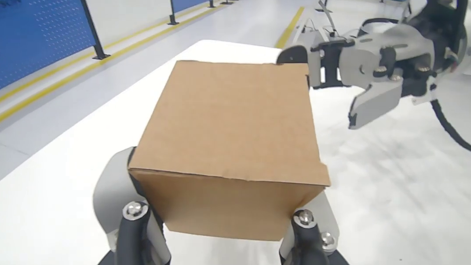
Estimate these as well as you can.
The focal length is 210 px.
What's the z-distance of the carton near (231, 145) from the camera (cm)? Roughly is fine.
Its depth is about 9 centimeters.
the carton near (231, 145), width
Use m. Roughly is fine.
0.08 meters or so.
